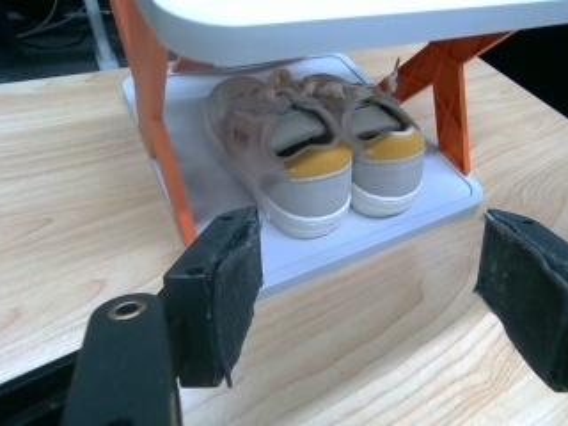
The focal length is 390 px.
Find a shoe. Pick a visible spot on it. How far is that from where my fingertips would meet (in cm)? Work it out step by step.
Where the fingertips would meet: pixel (366, 238), depth ≈ 11.4 cm
Shoe: pixel (279, 146), depth ≈ 26.5 cm
Forward = object depth - fingertip depth = 26.5 - 11.4 = 15.1 cm
Right of the fingertips ≈ -4.7 cm
Down from the fingertips ≈ -5.3 cm
Straight-line distance = √(forward² + right² + down²) = √(15.1² + (-4.7)² + (-5.3)²) = 16.7 cm
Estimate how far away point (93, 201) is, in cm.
27.1
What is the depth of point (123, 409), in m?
0.047
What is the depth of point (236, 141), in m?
0.268
